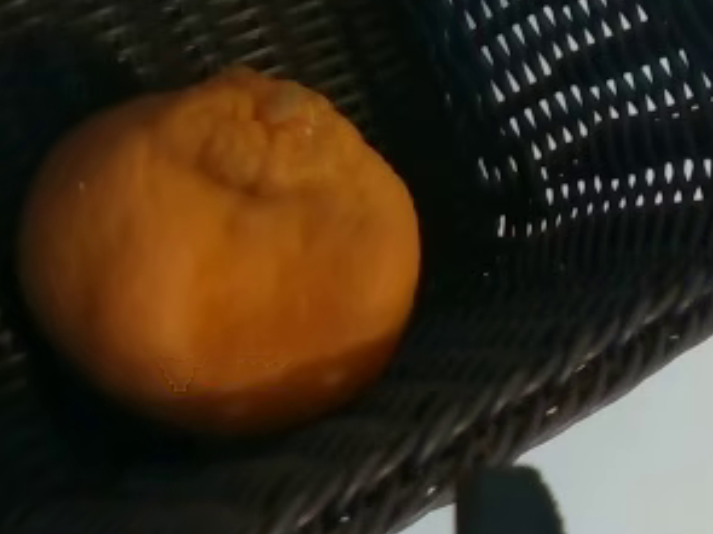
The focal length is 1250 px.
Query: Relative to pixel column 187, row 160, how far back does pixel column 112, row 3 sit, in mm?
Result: 28 mm
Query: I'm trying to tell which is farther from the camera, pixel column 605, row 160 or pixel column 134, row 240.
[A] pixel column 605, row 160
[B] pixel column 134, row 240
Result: A
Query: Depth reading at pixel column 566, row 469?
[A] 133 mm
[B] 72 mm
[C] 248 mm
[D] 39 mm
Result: C
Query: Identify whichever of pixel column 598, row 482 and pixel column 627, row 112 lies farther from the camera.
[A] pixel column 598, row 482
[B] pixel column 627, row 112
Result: A
